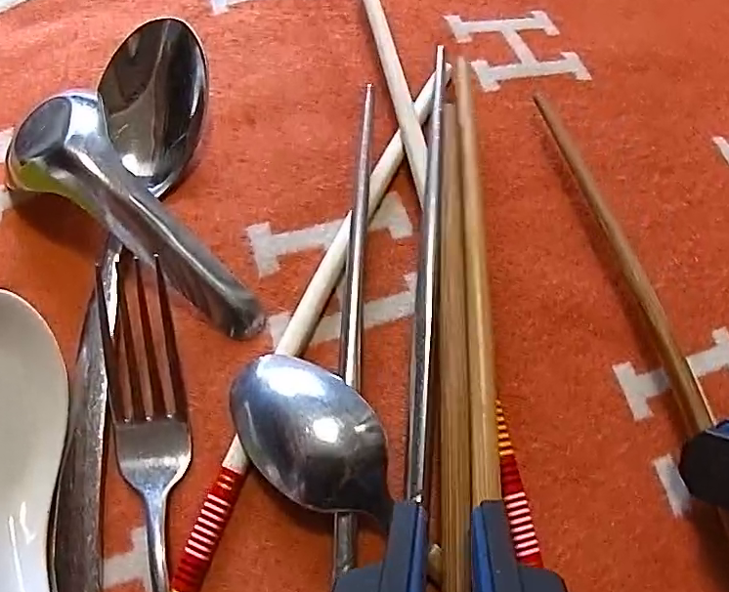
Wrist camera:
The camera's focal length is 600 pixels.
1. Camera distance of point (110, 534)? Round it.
~13 centimeters
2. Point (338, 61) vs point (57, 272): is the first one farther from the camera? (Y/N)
Y
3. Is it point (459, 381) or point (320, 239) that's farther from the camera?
point (320, 239)
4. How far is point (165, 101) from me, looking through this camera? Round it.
~17 centimeters
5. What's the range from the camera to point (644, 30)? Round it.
~23 centimeters
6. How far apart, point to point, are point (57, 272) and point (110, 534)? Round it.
~8 centimeters
